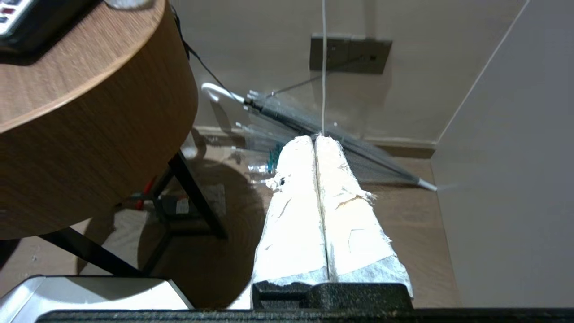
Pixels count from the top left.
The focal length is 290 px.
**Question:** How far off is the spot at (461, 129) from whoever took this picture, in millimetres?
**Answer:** Close to 740 millimetres.

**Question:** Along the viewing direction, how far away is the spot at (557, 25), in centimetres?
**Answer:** Close to 46.0 centimetres.

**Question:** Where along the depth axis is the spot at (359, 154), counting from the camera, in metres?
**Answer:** 0.801 metres or so.

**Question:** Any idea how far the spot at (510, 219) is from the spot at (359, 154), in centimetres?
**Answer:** They're about 36.7 centimetres apart.

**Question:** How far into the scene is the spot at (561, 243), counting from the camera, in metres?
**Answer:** 0.429 metres from the camera.

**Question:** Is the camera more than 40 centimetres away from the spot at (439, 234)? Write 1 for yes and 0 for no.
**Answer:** 1

